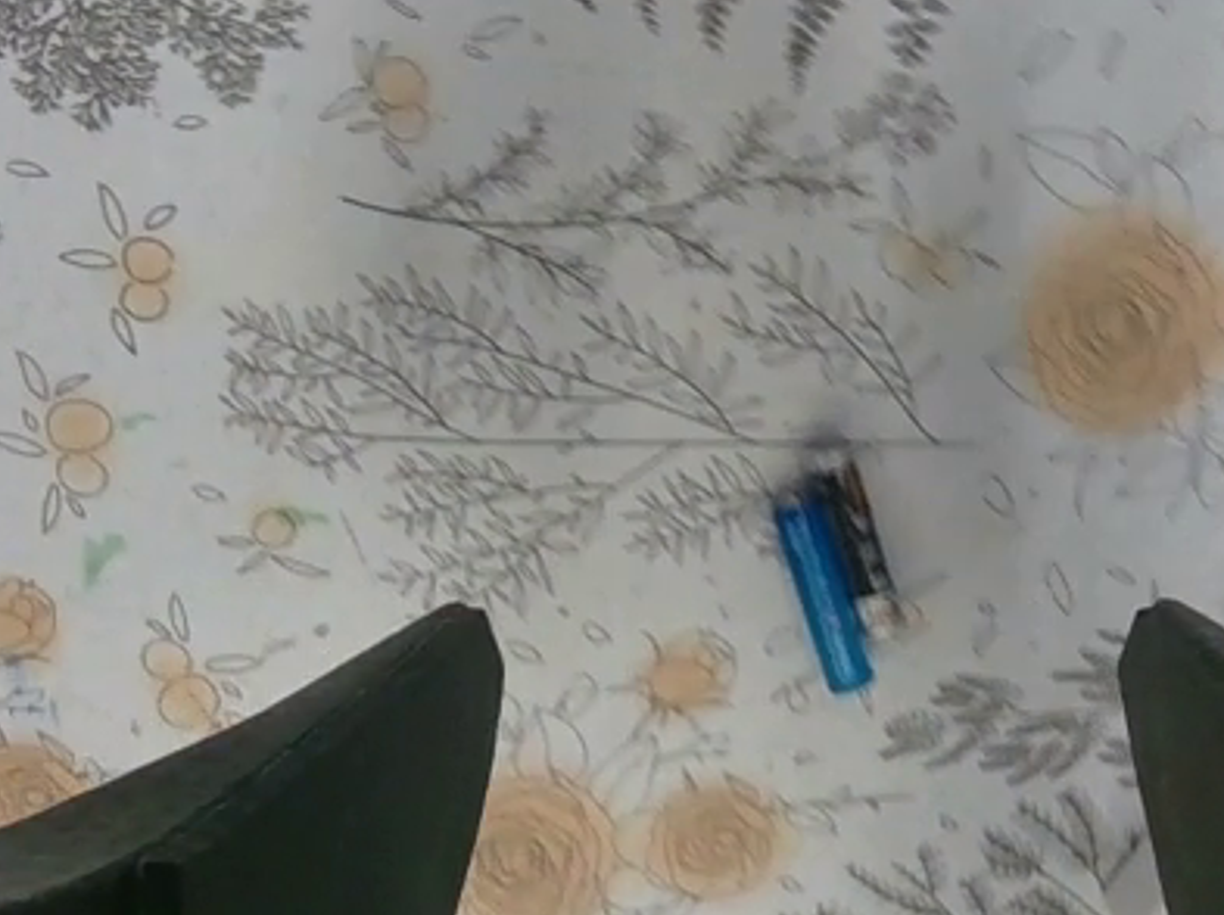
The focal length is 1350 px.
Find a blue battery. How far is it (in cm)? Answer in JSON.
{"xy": [808, 524], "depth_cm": 27.8}
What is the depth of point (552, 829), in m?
0.294
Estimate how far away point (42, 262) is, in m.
0.264
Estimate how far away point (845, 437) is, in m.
0.284
